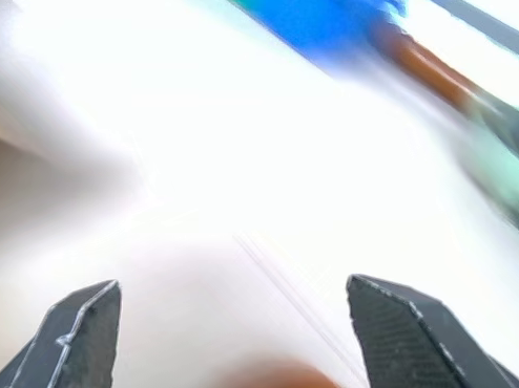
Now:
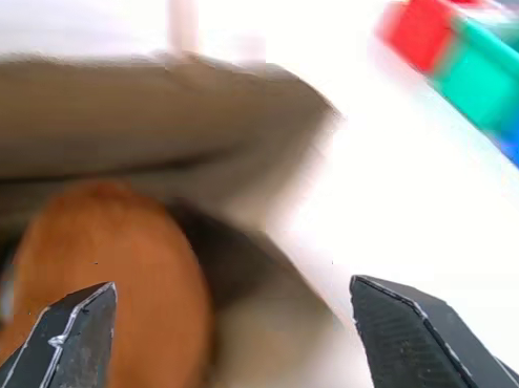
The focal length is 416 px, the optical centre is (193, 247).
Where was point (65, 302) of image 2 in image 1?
on the gripper
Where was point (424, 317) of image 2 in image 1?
on the gripper
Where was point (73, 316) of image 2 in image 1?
on the gripper
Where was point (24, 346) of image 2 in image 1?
on the gripper
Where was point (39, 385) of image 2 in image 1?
on the gripper
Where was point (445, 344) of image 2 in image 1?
on the gripper
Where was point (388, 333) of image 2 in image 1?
on the gripper
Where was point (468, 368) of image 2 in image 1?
on the gripper
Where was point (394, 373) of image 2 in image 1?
on the gripper
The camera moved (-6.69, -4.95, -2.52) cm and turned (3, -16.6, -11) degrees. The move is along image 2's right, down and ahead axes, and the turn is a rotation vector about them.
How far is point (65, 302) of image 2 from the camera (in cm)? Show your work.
Match in image 1: it moves with the camera, so can't triangulate
Depth ≈ 8.5 cm
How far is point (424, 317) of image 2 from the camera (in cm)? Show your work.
Match in image 1: it moves with the camera, so can't triangulate
Depth ≈ 7.2 cm
